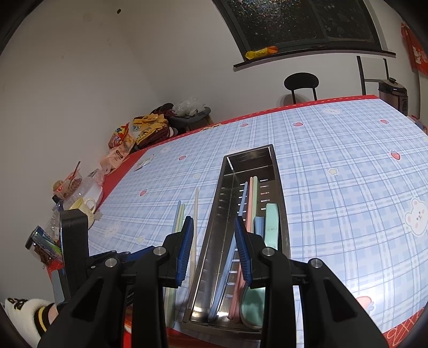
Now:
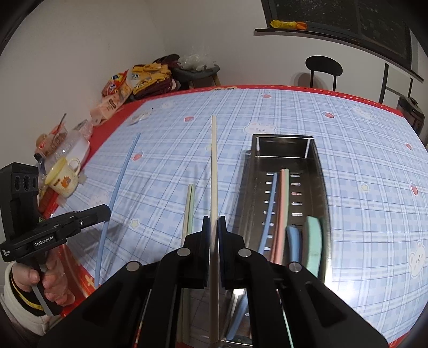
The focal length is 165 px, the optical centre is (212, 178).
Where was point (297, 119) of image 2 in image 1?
[268, 136]
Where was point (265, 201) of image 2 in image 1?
[238, 204]
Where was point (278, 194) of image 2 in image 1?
[248, 197]
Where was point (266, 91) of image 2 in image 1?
[244, 121]
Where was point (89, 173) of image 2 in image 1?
[104, 211]
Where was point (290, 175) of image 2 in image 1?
[259, 181]
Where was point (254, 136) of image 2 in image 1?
[225, 157]
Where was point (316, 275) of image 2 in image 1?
[275, 245]
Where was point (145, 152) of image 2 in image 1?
[148, 188]
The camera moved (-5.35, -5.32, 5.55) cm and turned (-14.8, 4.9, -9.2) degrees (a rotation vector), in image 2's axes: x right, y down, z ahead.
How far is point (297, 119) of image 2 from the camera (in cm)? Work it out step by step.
In image 1: (268, 136)
Lens distortion: too large to triangulate
Depth ≈ 31.0 cm
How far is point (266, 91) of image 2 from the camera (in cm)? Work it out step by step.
In image 1: (244, 121)
Lens distortion: too large to triangulate
Depth ≈ 42.4 cm
